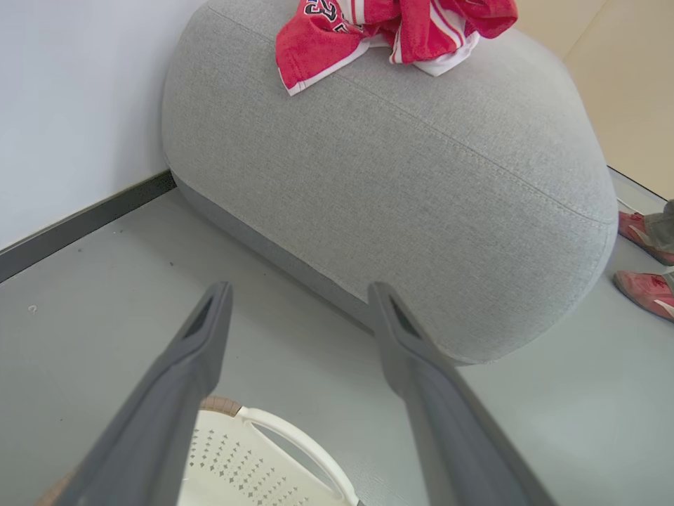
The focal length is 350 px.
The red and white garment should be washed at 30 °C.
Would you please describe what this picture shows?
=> A gripper reaches over a pale basket on a grey floor, in front of a rounded grey upholstered seat with a red and white garment on top, while someone's red shoes are partly visible at the right.
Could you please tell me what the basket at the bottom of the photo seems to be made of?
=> Plastic, by the look of it
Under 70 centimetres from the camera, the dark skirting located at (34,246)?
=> Yes
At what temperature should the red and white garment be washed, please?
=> It should be washed at 30 °C.
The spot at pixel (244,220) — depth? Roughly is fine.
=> 46 centimetres
